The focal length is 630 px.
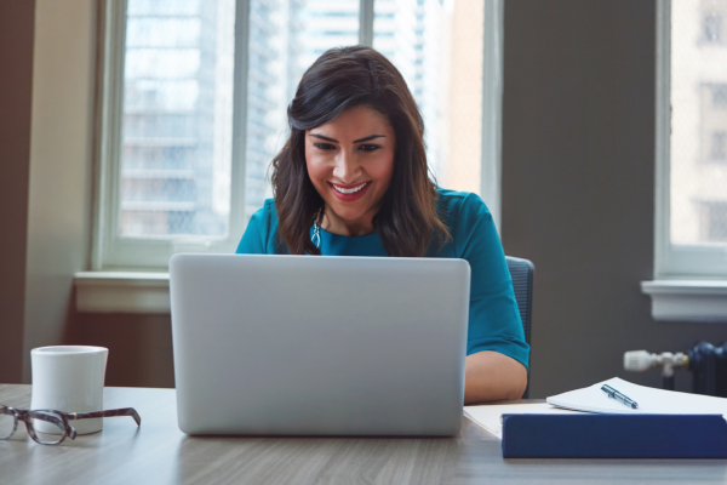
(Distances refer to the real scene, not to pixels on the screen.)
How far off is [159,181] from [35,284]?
1.89 feet

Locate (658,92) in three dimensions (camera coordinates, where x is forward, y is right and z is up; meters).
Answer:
(2.03, 0.96, 0.49)

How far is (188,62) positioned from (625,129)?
1.55m

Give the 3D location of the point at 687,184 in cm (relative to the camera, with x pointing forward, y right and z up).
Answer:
(213, 110, 20)

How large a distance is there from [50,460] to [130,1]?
2105 millimetres

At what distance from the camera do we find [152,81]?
232cm

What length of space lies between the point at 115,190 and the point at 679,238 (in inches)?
78.7

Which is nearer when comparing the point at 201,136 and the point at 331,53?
the point at 331,53

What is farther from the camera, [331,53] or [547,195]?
[547,195]

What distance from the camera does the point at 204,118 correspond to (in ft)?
7.59

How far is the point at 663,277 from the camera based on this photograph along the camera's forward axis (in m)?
2.10

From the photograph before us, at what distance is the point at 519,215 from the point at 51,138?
1522 mm

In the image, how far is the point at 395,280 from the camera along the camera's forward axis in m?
0.65

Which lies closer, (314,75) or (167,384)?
(314,75)

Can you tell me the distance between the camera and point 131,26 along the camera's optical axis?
232 centimetres

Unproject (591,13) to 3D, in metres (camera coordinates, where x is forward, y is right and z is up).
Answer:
(2.00, 0.73, 0.73)

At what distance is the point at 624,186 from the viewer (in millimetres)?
1992

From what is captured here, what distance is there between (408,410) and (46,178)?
1.74 meters

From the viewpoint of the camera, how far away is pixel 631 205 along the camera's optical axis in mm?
1989

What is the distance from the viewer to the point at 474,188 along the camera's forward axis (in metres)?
2.23

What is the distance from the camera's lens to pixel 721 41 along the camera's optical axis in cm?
214
